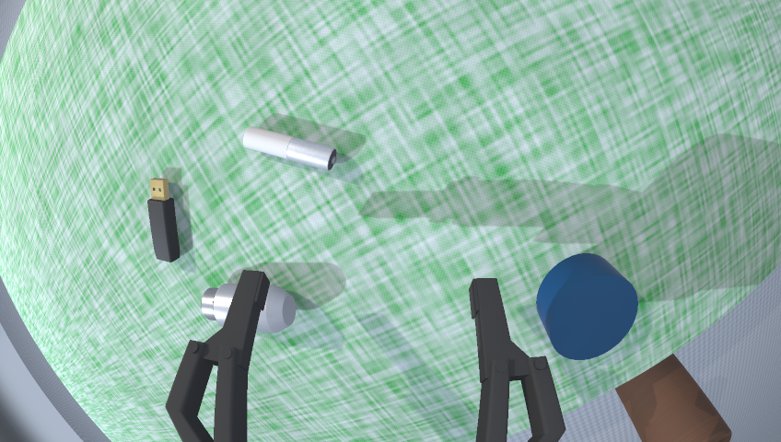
Fingertips to the cylinder, what's the distance?
[a] 8 inches
[b] 4 inches
Answer: b
Which would be closer to the fingertips, the battery or the plug @ (163, 221)?
[a] the plug
[b] the battery
Answer: b
In the direction the gripper is pointing, how far off is point (533, 104), in inches?
Answer: 2 inches
Determine the axial distance between the fingertips and point (328, 134). (Unit: inches)
Answer: 2 inches
Is the gripper currently to the right of the plug @ (269, 319), so that it must move left?
[a] Yes
[b] No
Answer: a
Check: point (328, 134) lies to the left of the end effector?
[a] No
[b] Yes
Answer: b
